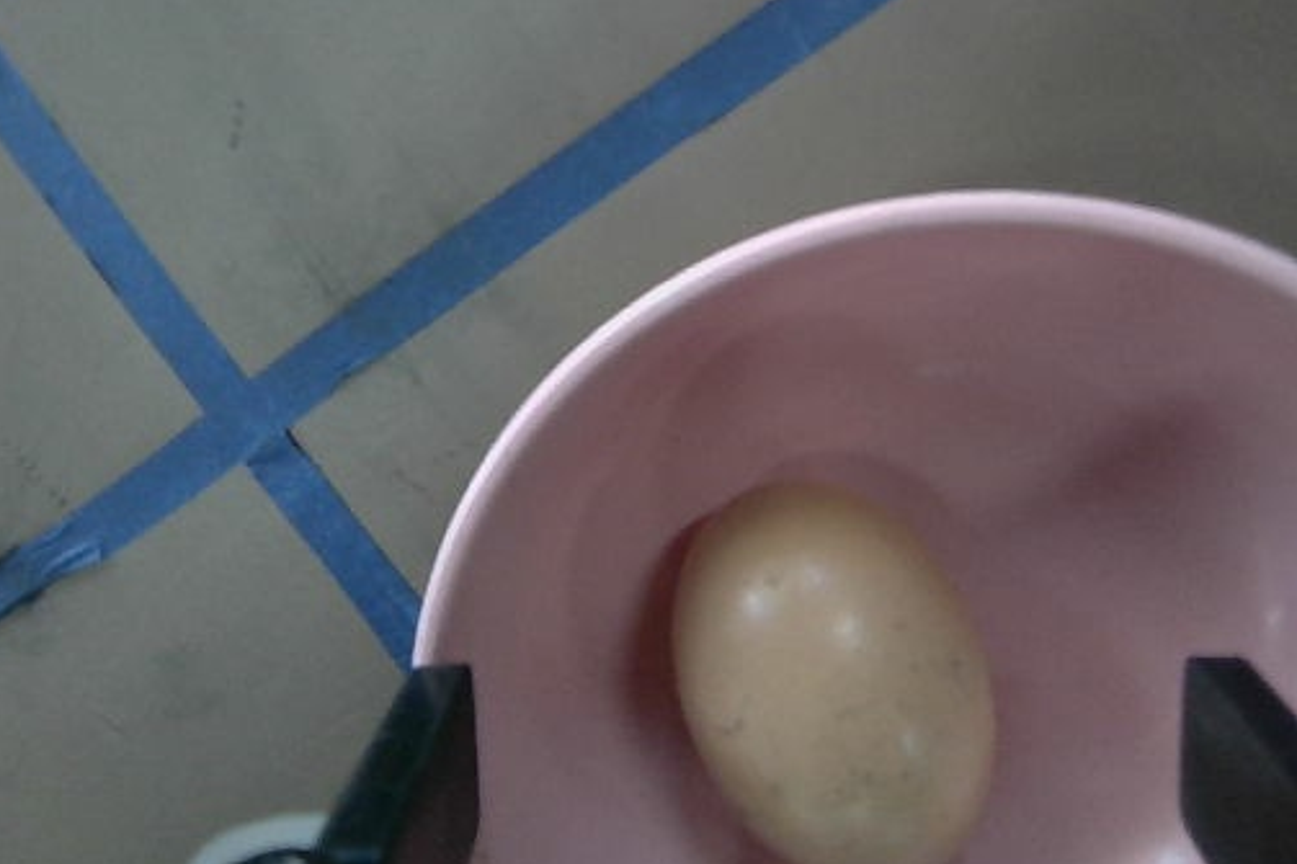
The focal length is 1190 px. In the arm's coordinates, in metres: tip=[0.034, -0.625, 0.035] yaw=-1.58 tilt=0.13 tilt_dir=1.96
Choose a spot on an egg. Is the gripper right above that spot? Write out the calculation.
Egg: pixel (834, 674)
Spot straight below the gripper: (821, 692)
Offset right in the image ≈ 0.002 m
Offset up in the image ≈ 0.004 m
Image right, in the arm's axes = (cos(yaw), sin(yaw)) = (cos(-1.58), sin(-1.58)) = (-0.009, -1.000)
Image up, in the arm's axes = (-sin(yaw), cos(yaw)) = (1.000, -0.009)
Move = offset right × image right + offset up × image up = 0.002 × (-0.009, -1.000) + 0.004 × (1.000, -0.009) = (0.004, -0.002) m
Target = tip + move = (0.034, -0.625) + (0.004, -0.002) = (0.038, -0.627) m
Distance to move = √(0.004² + (-0.002)²) = 0.004 m
Lined up (within 0.02 m)? 0.004 < 0.02, so yes
